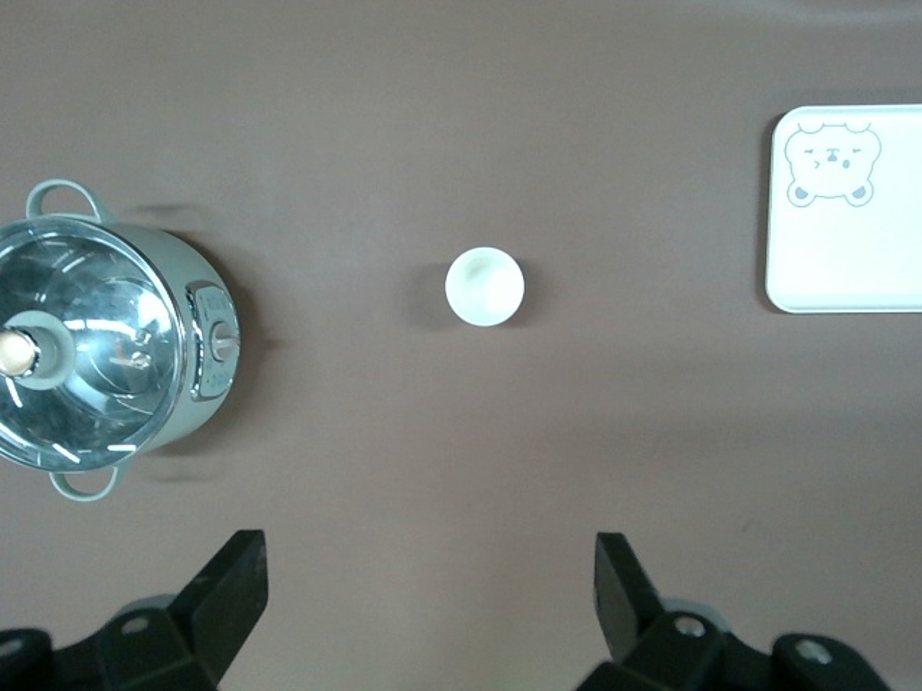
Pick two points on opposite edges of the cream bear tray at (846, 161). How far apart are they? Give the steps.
True span ≈ 22.0 cm
Edges: (844, 107), (844, 311)
Apparent span = 311 - 107 = 204 px
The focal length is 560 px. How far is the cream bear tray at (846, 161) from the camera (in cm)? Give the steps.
Depth = focal length * true span / apparent span = 560 * 22.0 / 204 = 60.4 cm
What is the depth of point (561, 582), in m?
0.668
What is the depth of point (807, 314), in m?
0.626
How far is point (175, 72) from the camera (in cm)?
61.8
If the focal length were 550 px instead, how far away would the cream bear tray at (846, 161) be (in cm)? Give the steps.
Depth = focal length * true span / apparent span = 550 * 22.0 / 204 = 59.3 cm
